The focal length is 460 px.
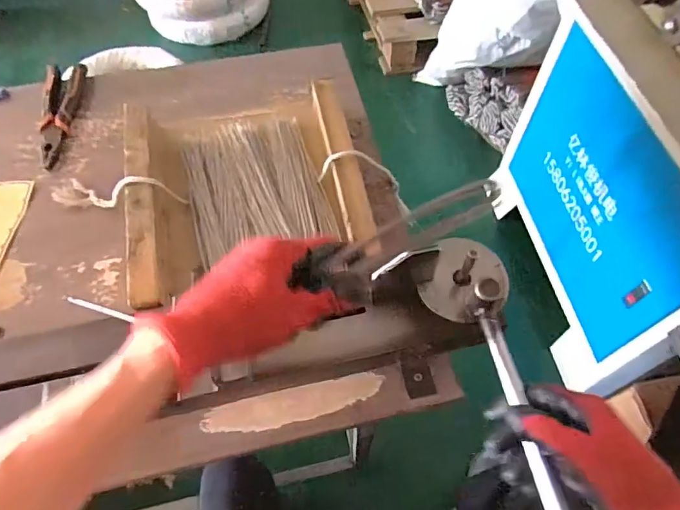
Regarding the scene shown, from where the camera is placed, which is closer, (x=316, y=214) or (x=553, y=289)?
(x=316, y=214)

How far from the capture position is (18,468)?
0.25 meters

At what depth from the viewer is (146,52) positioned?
154.2 centimetres

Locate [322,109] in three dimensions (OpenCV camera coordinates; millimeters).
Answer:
(-21, -187, 599)

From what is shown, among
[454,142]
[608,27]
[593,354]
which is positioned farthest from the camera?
[454,142]

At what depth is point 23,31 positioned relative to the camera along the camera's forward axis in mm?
1801

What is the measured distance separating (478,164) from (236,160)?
46.38 inches

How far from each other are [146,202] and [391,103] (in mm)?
1416

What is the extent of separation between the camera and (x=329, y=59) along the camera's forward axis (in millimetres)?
743

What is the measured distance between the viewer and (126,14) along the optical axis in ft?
6.16

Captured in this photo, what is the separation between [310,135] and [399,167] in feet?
4.14

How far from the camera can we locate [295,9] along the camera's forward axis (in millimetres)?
1738

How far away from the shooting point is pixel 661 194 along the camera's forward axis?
0.76 m

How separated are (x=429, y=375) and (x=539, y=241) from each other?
0.83 metres

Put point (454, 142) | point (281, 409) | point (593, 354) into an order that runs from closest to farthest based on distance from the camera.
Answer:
point (281, 409) < point (593, 354) < point (454, 142)

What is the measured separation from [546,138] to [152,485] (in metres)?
1.19

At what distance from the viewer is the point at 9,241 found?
575 millimetres

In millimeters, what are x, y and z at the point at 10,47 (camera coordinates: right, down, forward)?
(-1225, -772, 1794)

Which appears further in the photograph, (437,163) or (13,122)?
(437,163)

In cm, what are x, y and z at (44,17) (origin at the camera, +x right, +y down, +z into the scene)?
(-111.8, -90.1, 181.6)

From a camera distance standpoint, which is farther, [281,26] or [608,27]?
[281,26]

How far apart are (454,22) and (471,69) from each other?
0.15m

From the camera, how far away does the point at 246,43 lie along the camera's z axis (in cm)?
173.9
